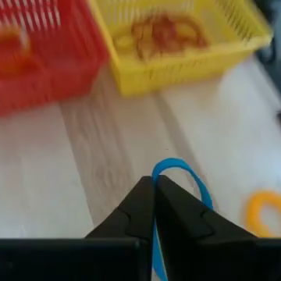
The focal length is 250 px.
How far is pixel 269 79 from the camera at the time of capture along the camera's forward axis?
0.963 feet

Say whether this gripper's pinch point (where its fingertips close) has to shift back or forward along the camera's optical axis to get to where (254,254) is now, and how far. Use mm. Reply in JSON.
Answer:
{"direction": "back", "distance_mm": 74}

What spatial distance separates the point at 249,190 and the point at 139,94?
5.44 inches

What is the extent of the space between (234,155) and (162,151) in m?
0.07

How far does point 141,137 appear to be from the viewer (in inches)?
9.27

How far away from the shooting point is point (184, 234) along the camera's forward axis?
0.07 m

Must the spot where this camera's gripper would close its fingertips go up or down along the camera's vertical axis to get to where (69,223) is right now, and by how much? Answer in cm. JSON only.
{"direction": "down", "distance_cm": 4.4}

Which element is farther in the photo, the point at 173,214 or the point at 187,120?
the point at 187,120

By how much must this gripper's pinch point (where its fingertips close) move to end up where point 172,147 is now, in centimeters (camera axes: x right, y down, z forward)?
(2.3, -1.3, 12.7)

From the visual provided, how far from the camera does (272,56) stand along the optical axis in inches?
12.07

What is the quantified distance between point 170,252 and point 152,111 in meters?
0.18

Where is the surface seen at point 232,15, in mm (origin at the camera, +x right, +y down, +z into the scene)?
(95, -130, 265)

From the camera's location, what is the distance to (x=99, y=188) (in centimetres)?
21.0

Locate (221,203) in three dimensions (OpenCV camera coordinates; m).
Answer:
(0.071, 0.055, 0.223)

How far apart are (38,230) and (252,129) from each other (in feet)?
0.72

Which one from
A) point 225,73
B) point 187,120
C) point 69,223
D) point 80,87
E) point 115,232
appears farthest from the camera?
point 225,73

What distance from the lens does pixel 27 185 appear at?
0.20 m

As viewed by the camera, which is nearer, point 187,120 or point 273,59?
point 187,120

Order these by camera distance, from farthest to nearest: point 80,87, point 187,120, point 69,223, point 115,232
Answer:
point 187,120
point 80,87
point 69,223
point 115,232

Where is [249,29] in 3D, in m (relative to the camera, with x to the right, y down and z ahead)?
(0.107, -0.109, 0.251)

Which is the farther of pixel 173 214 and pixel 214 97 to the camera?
pixel 214 97

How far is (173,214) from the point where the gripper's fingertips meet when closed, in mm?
36

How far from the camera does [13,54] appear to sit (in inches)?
9.40

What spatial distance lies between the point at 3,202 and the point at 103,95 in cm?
12.8

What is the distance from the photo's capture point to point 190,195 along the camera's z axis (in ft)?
0.28

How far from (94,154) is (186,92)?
11.7cm

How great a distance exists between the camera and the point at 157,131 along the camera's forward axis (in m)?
0.24
